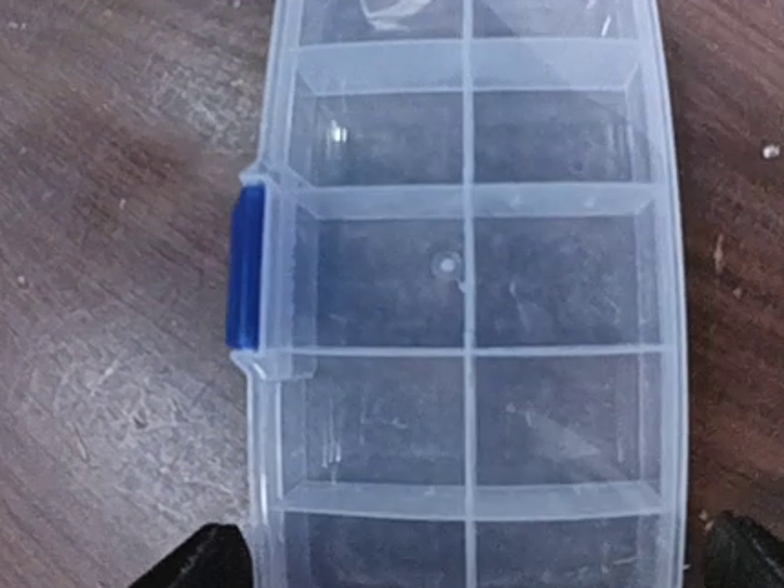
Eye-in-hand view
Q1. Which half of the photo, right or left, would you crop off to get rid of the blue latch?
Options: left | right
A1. left

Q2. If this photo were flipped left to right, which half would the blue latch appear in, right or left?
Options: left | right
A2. right

